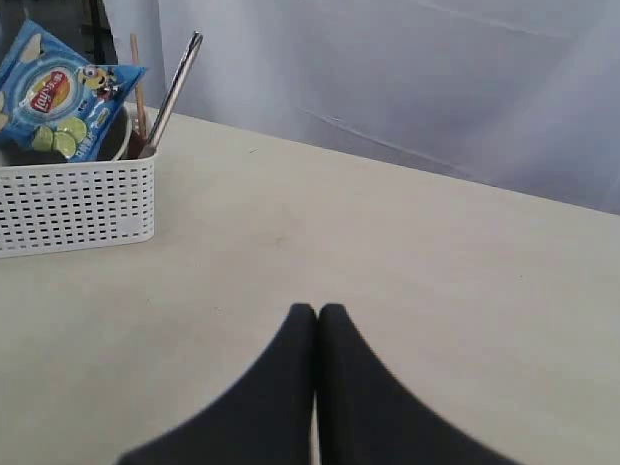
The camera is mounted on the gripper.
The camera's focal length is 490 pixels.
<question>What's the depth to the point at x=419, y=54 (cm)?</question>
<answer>Estimated at 87.5cm.</answer>
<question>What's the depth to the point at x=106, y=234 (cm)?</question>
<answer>Estimated at 46.5cm.</answer>
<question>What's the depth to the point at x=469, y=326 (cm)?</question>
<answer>Estimated at 41.8cm.</answer>
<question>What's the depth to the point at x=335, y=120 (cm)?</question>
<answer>Estimated at 99.4cm.</answer>
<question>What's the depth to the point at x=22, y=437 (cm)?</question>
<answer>Estimated at 29.9cm.</answer>
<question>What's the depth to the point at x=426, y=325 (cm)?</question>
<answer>Estimated at 41.4cm.</answer>
